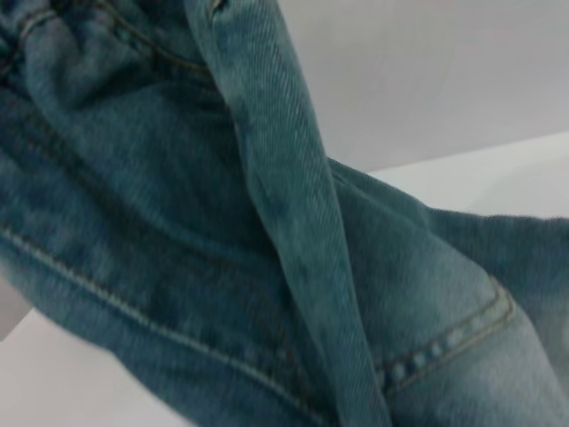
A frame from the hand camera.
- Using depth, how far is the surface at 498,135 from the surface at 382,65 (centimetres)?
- Estimated: 9.0 centimetres.
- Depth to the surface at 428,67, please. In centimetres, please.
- Estimated at 34.0 centimetres.
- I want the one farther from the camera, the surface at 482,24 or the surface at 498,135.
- The surface at 498,135 is the farther one.
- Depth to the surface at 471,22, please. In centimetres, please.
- It's about 30.7 centimetres away.
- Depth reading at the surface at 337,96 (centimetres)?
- About 38.4 centimetres.
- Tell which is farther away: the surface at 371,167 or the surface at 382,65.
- The surface at 371,167, I'd say.
